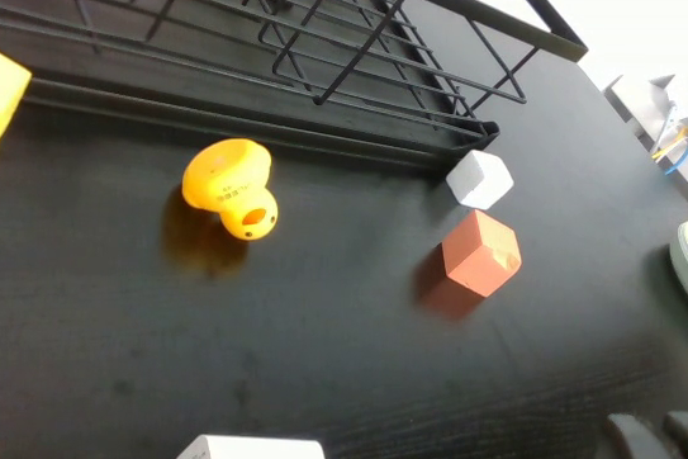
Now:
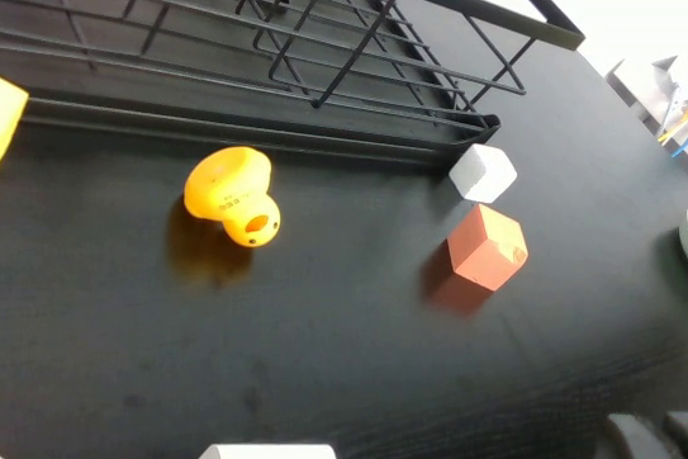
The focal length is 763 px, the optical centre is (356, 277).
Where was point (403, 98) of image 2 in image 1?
[404, 100]
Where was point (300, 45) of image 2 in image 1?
[305, 41]
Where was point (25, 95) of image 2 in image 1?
[28, 75]
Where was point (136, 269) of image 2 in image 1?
[131, 255]
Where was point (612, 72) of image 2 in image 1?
[610, 87]
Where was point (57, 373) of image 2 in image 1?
[48, 355]
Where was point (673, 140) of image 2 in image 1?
[667, 157]
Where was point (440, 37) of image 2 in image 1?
[444, 41]
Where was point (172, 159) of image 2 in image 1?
[172, 147]
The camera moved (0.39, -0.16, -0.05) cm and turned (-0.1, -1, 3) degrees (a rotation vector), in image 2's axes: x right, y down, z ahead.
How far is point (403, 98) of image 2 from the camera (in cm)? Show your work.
In image 1: (404, 100)
Lens distortion: small
Corrected for the turn = (404, 100) rotated by (0.1, 1, -3) degrees = (408, 96)
Disparity in x = 408 - 403 = 5 px, too small to triangulate
Estimated depth: about 63.6 cm
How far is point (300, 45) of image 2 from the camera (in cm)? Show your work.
In image 1: (305, 41)
Lens distortion: small
Corrected for the turn = (305, 41) rotated by (0.1, 1, -3) degrees = (306, 42)
Disparity in x = 306 - 300 = 6 px, too small to triangulate
Estimated depth: about 58.8 cm
